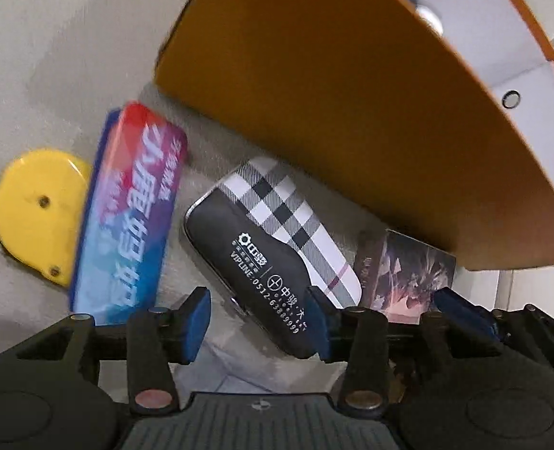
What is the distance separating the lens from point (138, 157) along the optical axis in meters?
0.135

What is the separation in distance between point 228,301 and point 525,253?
0.690ft

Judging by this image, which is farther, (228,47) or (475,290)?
(475,290)

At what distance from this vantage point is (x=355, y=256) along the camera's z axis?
0.755 ft

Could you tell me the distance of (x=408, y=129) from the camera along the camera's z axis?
0.459ft

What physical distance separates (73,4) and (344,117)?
0.161m

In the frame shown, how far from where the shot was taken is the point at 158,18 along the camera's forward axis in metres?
0.174

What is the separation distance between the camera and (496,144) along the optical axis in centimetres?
12.7

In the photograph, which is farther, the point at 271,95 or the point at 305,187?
the point at 305,187

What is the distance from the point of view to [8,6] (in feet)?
0.419

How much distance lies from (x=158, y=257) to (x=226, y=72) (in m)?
0.084

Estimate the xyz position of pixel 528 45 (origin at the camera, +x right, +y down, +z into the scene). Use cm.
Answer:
(25.2, -17.2, 25.6)

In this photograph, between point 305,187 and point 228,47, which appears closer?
point 228,47

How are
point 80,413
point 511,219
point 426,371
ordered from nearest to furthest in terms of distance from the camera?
1. point 80,413
2. point 426,371
3. point 511,219

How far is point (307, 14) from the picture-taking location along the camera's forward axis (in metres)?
0.098

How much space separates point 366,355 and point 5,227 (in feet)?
0.451

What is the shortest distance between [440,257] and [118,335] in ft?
0.720

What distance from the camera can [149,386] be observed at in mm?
65

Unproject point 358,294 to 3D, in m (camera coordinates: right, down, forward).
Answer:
(0.050, 0.043, 0.214)

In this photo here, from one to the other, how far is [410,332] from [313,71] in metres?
0.096

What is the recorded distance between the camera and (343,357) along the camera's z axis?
103 millimetres

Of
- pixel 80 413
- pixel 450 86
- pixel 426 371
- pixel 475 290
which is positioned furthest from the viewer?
pixel 475 290

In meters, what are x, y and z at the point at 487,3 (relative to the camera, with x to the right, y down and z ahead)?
(0.194, -0.196, 0.237)
